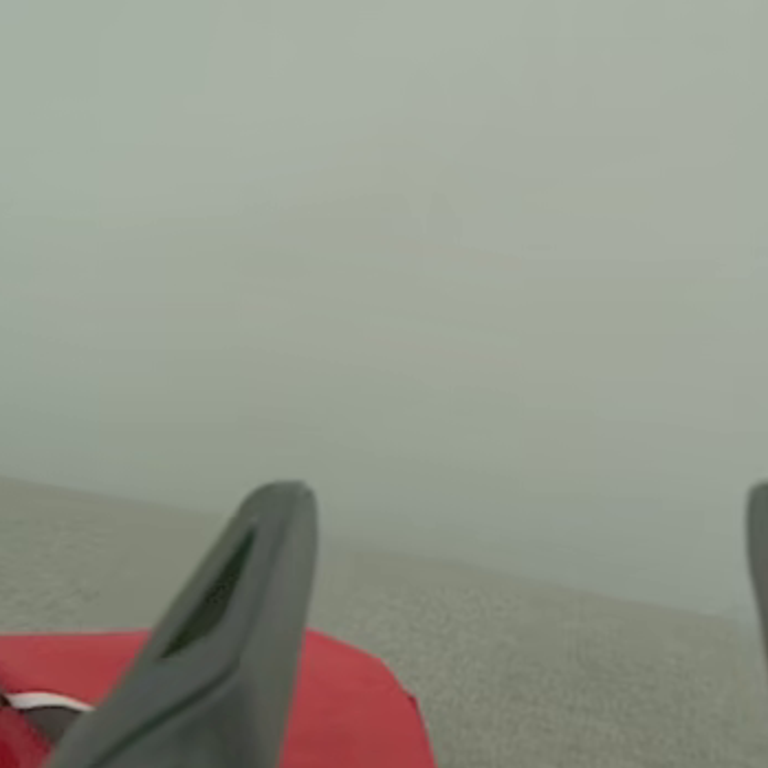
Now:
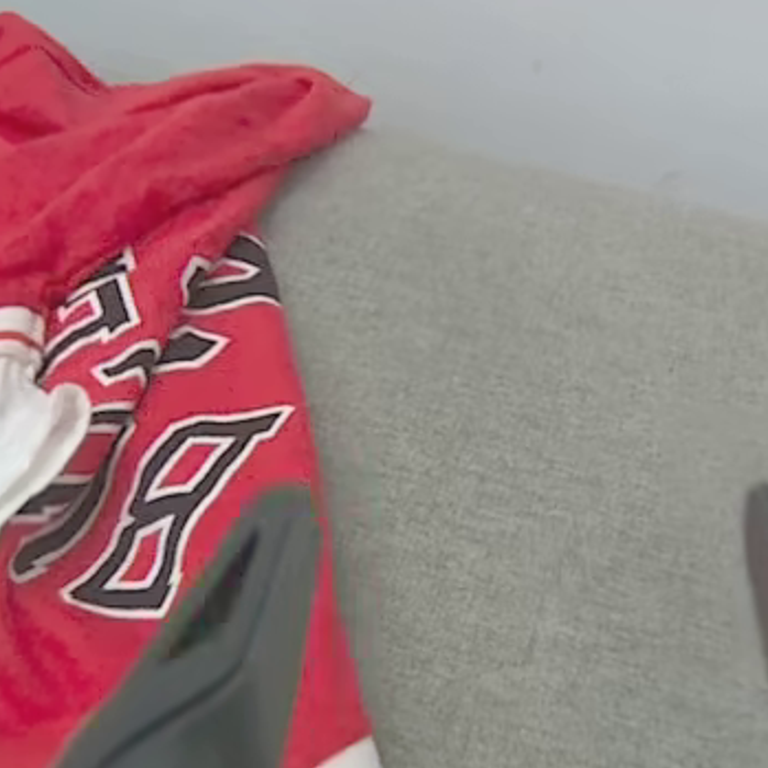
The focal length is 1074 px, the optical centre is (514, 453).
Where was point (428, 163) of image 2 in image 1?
[562, 603]
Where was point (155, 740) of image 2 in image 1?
on the gripper
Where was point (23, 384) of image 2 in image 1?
out of view
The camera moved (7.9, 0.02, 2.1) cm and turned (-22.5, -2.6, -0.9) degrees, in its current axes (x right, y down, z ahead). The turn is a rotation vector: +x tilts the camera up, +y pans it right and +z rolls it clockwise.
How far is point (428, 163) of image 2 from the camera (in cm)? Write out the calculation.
Same point in image 1: (562, 603)
Lens distortion: small
Without the rotation = (562, 603) rotated by (22.5, 2.6, 0.9) degrees = (614, 175)
Shift in x = 614 − 428 = 186 px
Pixels from centre = 614 − 514 = 100 px
Depth = (focal length × move right − pixels from centre × move ahead) ÷ shift = (1074 × 7.9 − 100 × 2.1) ÷ 186 = (8484.6 − 210) ÷ 186 = 8274.6 ÷ 186 = 44.5 cm
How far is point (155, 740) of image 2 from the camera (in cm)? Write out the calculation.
Same point in image 1: it moves with the camera, so can't triangulate
Depth ≈ 7.8 cm
